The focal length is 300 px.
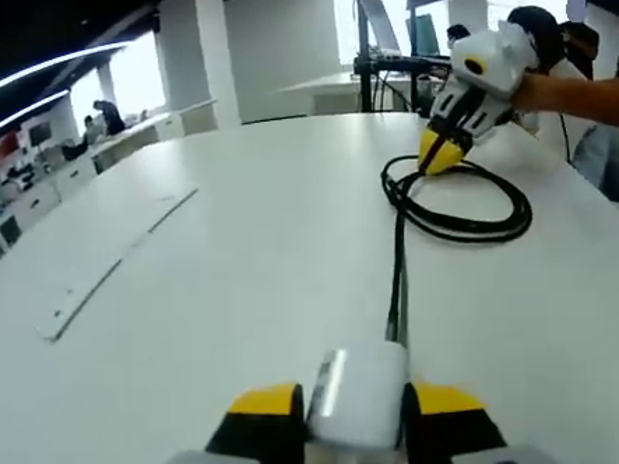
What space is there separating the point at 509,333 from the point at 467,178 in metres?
0.228

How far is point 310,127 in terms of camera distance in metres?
0.623

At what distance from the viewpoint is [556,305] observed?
0.140m

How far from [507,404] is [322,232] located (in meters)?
0.198

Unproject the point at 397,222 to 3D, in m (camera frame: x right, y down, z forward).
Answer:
(0.075, -0.008, 0.245)

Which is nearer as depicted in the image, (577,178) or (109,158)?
(577,178)

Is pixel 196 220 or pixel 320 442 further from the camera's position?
pixel 196 220

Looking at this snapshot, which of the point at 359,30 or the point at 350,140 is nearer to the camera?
the point at 350,140

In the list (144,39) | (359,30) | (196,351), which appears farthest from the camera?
(144,39)

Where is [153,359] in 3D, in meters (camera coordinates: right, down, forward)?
(-0.110, 0.083, 0.166)

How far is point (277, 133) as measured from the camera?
0.632 m

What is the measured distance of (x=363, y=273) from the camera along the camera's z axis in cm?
20.6

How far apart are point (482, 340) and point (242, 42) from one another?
5.651 metres

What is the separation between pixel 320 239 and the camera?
0.251 metres

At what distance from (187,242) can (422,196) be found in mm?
248

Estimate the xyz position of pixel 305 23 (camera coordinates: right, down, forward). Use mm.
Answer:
(-195, -3454, 3985)

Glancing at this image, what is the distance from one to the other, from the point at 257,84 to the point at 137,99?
234.7 cm

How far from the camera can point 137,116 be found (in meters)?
4.495

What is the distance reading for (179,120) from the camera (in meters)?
2.794

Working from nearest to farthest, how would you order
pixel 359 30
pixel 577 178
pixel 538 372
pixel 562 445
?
pixel 562 445 → pixel 538 372 → pixel 577 178 → pixel 359 30

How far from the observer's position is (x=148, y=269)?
0.850 feet

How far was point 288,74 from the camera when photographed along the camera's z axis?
4536 mm

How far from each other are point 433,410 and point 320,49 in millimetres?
5106
